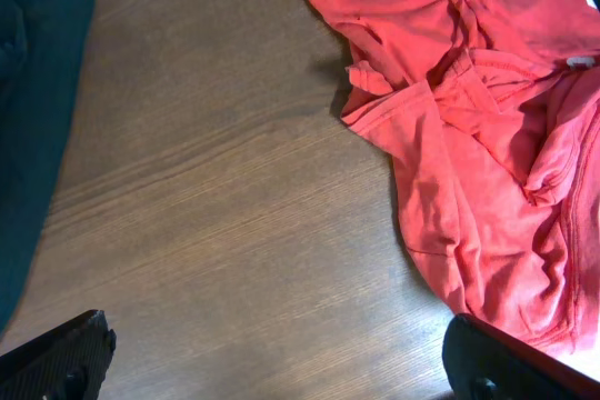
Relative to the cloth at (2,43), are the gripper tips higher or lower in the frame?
In the frame, the gripper tips appear lower than the cloth at (2,43).
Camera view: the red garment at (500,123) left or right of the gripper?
Right.
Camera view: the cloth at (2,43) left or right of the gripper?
Left.
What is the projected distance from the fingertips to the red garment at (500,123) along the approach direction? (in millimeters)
Roughly 245 mm.
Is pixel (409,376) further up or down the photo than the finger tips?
In the photo, pixel (409,376) appears further down.
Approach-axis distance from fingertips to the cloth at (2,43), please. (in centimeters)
31.6 cm ahead.
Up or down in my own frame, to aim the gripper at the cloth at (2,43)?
Move the gripper up.
